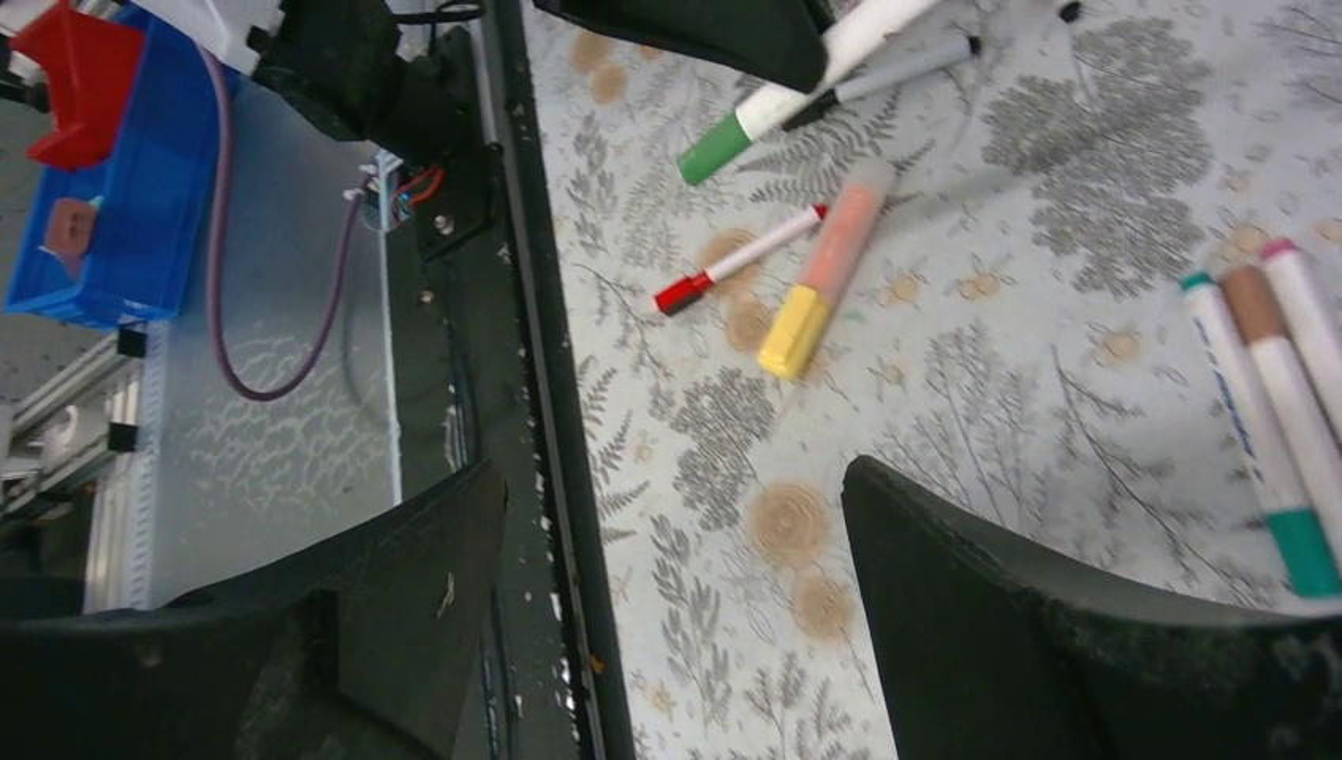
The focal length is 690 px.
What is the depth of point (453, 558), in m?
0.113
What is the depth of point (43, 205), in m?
0.740
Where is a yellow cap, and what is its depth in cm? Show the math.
Location: (803, 317)
Endpoints: (775, 374), (815, 293)
Size in pixels = sqrt((815 - 775)**2 + (374 - 293)**2) = 90 px
Actual size ~ 4.4 cm
Depth = focal length * actual size / size in pixels = 690 * 4.4 / 90 = 33.7 cm
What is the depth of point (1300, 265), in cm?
24.8
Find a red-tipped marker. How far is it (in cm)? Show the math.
Location: (692, 285)
Endpoints: (659, 308), (825, 205)
Size in pixels = sqrt((825 - 659)**2 + (308 - 205)**2) = 195 px
Actual size ~ 10.4 cm
Depth = focal length * actual size / size in pixels = 690 * 10.4 / 195 = 36.8 cm
